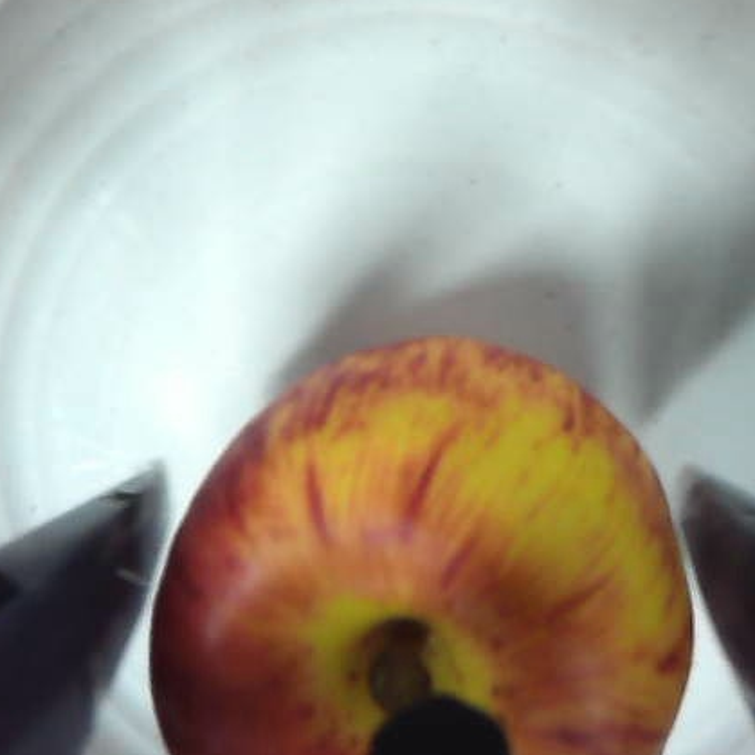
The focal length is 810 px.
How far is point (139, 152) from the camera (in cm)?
14.0
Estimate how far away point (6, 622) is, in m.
0.086
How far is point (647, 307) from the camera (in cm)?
13.9
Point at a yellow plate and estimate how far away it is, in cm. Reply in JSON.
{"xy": [377, 139], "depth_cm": 13.6}
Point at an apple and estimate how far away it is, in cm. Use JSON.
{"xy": [424, 561], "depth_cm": 8.4}
